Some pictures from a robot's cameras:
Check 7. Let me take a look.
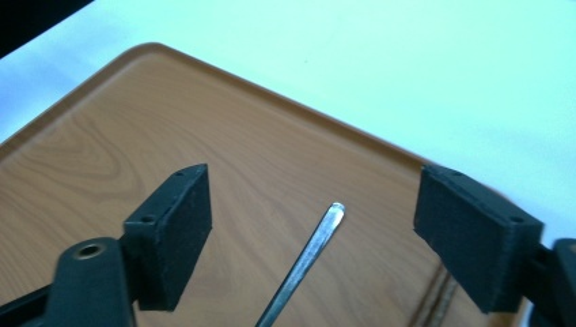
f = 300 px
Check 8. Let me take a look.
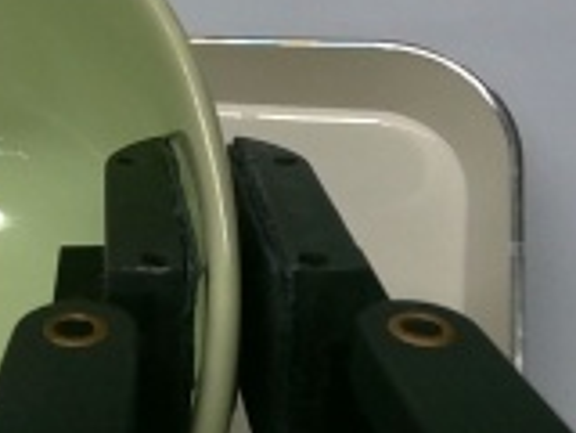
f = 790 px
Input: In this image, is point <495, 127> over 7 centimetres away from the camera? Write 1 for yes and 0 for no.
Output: 1
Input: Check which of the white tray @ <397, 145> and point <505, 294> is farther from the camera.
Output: the white tray @ <397, 145>
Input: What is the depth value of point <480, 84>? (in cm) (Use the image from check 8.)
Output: 17.5 centimetres
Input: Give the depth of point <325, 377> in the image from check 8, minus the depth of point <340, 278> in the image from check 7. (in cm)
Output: -8.4 centimetres
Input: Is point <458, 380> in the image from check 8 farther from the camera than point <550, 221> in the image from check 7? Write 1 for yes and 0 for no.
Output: 0
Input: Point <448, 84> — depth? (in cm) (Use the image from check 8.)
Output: 18.1 centimetres
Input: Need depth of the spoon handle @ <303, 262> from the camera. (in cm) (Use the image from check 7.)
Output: 17.0 centimetres
